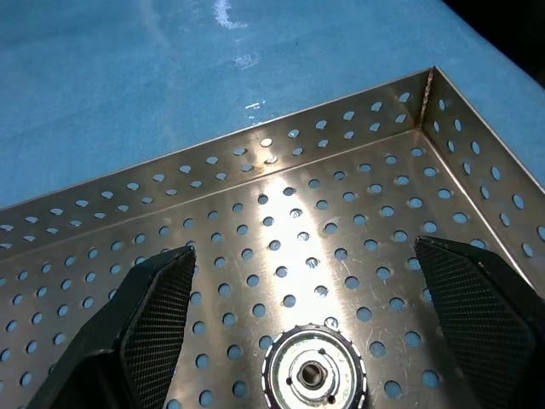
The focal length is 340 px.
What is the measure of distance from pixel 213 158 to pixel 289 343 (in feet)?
0.33

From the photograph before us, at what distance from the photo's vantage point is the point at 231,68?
24.8 cm

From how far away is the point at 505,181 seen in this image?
0.468 feet

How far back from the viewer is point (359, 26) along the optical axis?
0.25 meters

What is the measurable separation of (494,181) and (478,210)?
17 mm

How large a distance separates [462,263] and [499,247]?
9.0 centimetres

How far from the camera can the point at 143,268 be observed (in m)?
0.08

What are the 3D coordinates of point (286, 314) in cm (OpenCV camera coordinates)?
(0.6, 4.9, 15.1)

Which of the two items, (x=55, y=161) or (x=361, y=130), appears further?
(x=55, y=161)

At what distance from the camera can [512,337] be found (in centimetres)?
6.4

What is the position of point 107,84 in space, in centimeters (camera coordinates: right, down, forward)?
(-13.4, -10.0, 26.8)

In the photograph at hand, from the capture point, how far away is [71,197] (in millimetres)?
174

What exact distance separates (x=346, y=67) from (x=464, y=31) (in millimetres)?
91

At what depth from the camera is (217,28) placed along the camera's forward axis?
279 mm

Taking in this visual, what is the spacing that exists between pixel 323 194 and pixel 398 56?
12.3cm

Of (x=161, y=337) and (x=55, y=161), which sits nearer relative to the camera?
(x=161, y=337)

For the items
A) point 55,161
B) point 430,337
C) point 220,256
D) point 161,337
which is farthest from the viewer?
point 55,161

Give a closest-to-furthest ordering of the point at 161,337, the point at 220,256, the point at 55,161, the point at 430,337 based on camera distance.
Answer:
the point at 161,337, the point at 430,337, the point at 220,256, the point at 55,161

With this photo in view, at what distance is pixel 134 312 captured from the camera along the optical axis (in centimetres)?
6.7

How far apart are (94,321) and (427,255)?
0.289 feet

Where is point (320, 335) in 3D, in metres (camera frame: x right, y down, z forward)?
(0.019, 0.051, 0.134)

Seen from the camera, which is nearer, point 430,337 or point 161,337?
point 161,337

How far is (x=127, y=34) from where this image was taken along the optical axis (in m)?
0.30
